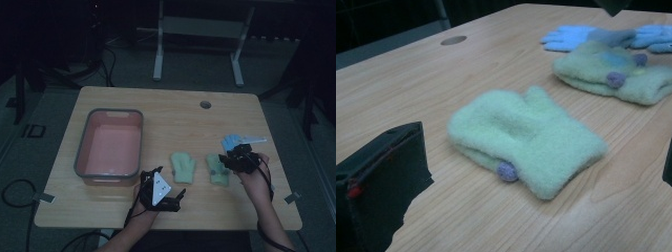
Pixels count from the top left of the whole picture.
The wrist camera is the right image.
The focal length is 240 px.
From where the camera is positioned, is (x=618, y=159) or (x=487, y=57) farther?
(x=487, y=57)

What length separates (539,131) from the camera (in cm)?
17.4

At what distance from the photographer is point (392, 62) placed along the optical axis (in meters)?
0.425

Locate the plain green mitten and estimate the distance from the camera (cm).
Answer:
(526, 141), 16.9 cm

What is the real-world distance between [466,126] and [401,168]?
0.112 meters

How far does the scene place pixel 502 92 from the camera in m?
0.211

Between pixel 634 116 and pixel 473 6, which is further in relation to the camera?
pixel 473 6

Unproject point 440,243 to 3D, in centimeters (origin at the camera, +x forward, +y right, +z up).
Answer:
(14.2, -3.6, -6.7)

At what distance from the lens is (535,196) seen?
0.503ft

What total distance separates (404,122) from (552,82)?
0.526ft

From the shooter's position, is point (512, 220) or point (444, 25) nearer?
point (512, 220)

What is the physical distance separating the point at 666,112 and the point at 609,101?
0.154 ft

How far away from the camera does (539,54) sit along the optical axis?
1.097 feet

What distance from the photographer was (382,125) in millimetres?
261

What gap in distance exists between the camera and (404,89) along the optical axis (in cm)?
32.4

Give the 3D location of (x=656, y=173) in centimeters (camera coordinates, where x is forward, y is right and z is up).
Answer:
(14.7, 9.7, -3.0)

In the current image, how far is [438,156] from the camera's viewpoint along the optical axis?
8.01 inches

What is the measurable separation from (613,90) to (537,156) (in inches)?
4.41
